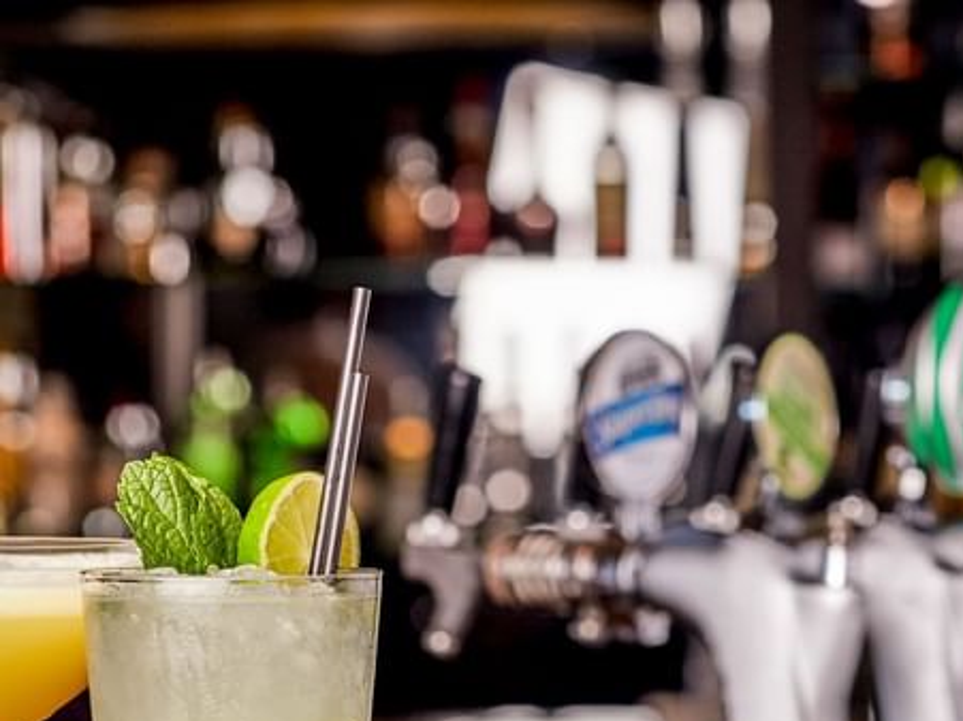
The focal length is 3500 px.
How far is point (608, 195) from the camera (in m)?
4.07
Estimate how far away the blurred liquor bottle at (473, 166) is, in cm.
421.5
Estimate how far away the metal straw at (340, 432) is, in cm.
95.3
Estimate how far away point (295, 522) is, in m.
0.99
